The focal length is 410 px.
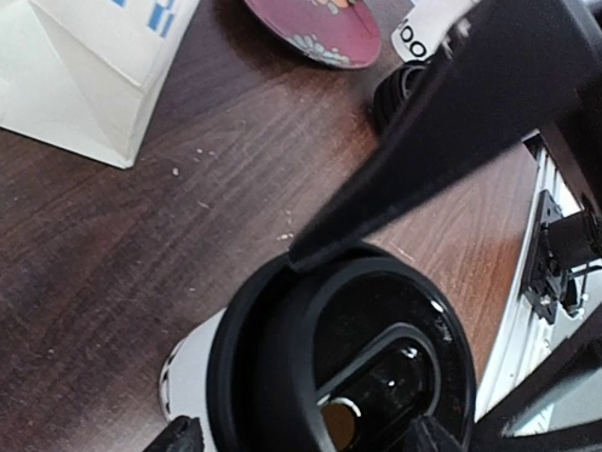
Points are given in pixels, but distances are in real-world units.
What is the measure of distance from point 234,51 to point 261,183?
0.108 metres

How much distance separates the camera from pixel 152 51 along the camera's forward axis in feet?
0.431

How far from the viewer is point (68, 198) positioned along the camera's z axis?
0.184 metres

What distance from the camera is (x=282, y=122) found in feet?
0.914

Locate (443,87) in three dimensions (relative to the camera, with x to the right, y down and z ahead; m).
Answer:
(0.022, -0.022, 0.059)

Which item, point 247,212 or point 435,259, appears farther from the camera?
point 435,259

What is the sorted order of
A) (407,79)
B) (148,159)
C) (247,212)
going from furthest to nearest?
(407,79), (247,212), (148,159)

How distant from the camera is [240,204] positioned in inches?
9.37

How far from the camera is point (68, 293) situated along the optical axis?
0.554 ft

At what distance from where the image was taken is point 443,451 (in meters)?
0.072

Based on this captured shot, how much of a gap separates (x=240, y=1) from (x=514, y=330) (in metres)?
0.388

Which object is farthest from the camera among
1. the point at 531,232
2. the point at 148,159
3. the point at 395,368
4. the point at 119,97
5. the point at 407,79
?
the point at 531,232

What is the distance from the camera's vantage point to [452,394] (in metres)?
0.108

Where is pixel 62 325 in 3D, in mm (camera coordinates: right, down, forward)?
(-110, 46, 163)

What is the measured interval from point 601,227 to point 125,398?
452mm

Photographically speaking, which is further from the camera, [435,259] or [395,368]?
[435,259]

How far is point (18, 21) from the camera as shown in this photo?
0.136 meters

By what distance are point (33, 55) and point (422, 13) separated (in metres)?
0.357

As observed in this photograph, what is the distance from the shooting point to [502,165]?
1.482 ft

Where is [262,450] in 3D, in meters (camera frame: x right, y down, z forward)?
(-0.008, 0.048, 0.079)

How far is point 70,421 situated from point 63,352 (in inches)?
1.26

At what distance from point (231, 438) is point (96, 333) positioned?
0.402 feet

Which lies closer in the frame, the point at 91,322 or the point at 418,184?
the point at 418,184
